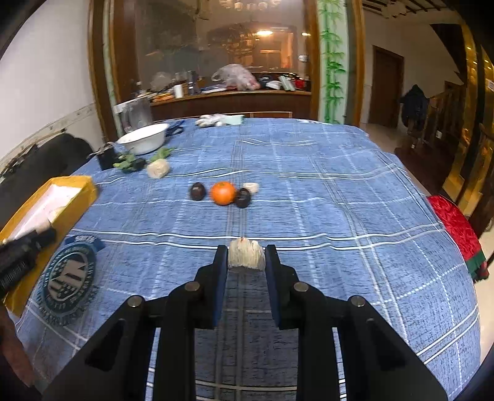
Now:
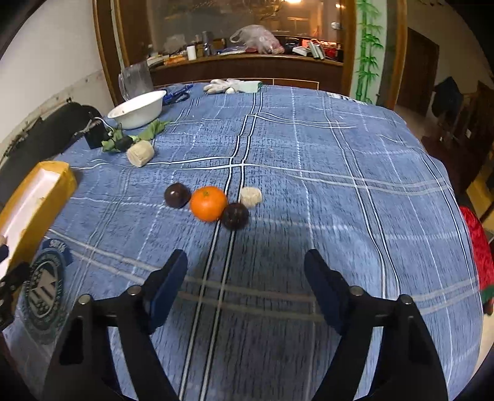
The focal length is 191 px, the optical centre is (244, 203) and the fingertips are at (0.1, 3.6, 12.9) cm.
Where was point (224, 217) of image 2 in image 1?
[235, 200]
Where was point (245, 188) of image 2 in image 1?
[246, 183]
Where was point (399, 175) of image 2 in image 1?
[357, 168]
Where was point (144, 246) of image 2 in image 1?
[176, 224]
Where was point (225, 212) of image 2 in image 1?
[236, 195]
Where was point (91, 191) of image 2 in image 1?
[115, 198]
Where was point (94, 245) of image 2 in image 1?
[127, 231]
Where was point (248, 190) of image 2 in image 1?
[248, 183]
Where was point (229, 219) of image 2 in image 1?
[241, 199]
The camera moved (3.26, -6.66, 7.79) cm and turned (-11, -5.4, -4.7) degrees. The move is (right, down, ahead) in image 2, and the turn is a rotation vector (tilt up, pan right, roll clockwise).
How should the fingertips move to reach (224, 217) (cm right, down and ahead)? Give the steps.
In image 1: (235, 200)
Lens distortion: small
Without the rotation = (235, 200) rotated by (11, 5.4, 4.7) degrees = (255, 163)
Disparity in y = 163 − 217 = -54 px
Pixels from centre = 163 − 203 = -40 px
Depth = (focal length × move down − pixels from centre × move ahead) ÷ disparity = (191 × (-6.66) − (-40) × 7.79) ÷ (-54) = (-1272.06 − (-311.6)) ÷ (-54) = -960.46 ÷ (-54) = 17.8 cm
Right of the camera = (x − centre x) × depth ÷ focal length = (224 − 244) × 17.8 ÷ 191 = -1.9 cm
Down from the camera = (y − centre y) × depth ÷ focal length = (217 − 203) × 17.8 ÷ 191 = 1.3 cm
Offset = (right, down, depth) − fingertips = (-1.9, 1.3, 17.8) − (0.1, 3.6, 12.9) = (-2.0, -2.3, 4.9) cm
Would closing now pinch that exact spot? no
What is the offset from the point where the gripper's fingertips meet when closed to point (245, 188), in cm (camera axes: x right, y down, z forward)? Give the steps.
In image 1: (246, 183)
Lens distortion: small
Without the rotation = (246, 183) rotated by (11, 5.4, 4.7) degrees = (268, 145)
Disparity in y = 145 − 188 = -43 px
Pixels from centre = 145 − 203 = -58 px
Depth = (focal length × move down − pixels from centre × move ahead) ÷ disparity = (191 × (-6.66) − (-58) × 7.79) ÷ (-43) = (-1272.06 − (-451.82)) ÷ (-43) = -820.24 ÷ (-43) = 19.1 cm
Right of the camera = (x − centre x) × depth ÷ focal length = (245 − 244) × 19.1 ÷ 191 = 0.1 cm
Down from the camera = (y − centre y) × depth ÷ focal length = (188 − 203) × 19.1 ÷ 191 = -1.5 cm
Offset = (right, down, depth) − fingertips = (0.1, -1.5, 19.1) − (0.1, 3.6, 12.9) = (0.0, -5.1, 6.2) cm
Would closing now pinch that exact spot? no
